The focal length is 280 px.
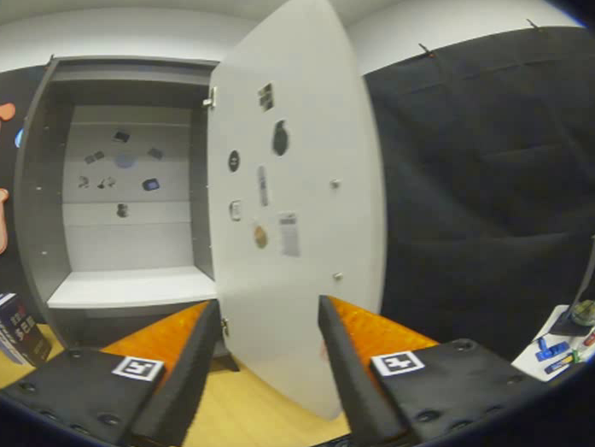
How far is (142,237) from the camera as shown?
70.0 cm

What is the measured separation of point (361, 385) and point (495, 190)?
3.568ft

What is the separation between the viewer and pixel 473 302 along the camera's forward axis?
0.918 m

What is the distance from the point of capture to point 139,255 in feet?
2.279

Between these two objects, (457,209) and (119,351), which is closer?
(119,351)

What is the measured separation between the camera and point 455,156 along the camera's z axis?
967 mm

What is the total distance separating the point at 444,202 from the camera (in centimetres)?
102.2

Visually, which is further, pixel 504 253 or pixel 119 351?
pixel 504 253

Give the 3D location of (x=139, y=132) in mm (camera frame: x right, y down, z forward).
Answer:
(-449, -299, 670)

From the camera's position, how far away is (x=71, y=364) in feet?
0.186

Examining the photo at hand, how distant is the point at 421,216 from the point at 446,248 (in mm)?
190

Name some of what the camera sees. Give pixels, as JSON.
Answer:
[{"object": "wooden tabletop", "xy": [245, 419]}, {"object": "grey cabinet", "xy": [43, 171]}, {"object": "dark stand", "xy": [591, 268]}, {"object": "white shelf", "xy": [133, 287]}, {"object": "white tray", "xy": [529, 361]}]

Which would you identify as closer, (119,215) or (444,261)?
(119,215)

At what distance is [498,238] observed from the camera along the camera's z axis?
0.853 m

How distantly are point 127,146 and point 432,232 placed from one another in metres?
1.154

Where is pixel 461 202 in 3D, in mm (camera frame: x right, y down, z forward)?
(651, -85, 967)

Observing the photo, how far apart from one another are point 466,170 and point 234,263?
95.9cm

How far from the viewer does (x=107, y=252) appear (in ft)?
2.107
